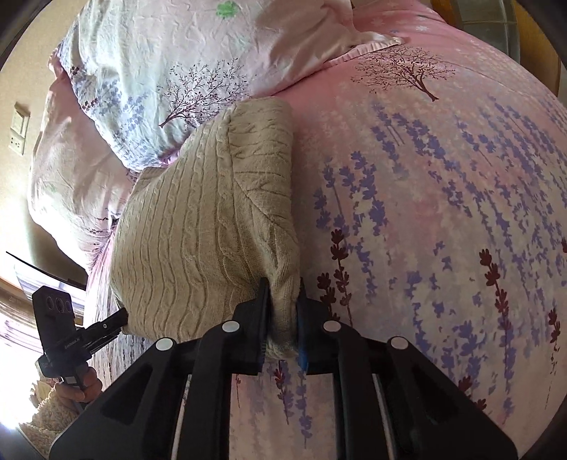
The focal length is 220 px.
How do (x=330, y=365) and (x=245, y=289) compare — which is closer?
(x=330, y=365)

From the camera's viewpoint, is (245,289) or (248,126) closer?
(245,289)

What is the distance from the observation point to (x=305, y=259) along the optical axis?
5.27 inches

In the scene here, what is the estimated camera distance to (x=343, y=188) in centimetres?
13.8

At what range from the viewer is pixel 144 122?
0.24 m

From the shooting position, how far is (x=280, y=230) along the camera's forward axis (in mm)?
110

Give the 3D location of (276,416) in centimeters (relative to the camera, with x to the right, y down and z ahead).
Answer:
(-0.4, 11.6, 9.9)

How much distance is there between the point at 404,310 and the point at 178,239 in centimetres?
14.8

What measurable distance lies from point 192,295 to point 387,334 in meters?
0.12

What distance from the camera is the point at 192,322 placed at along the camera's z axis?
120 mm

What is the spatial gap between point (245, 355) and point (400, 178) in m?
0.12

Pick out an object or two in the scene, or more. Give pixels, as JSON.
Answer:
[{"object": "wall switch", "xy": [20, 127]}]

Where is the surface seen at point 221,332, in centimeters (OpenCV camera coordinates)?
(-2.2, 3.7, 7.1)

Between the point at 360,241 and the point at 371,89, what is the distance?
14.7 cm

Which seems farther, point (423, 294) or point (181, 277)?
point (181, 277)

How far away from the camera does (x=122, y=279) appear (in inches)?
7.11

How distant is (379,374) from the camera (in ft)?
0.20

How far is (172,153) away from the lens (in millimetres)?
306
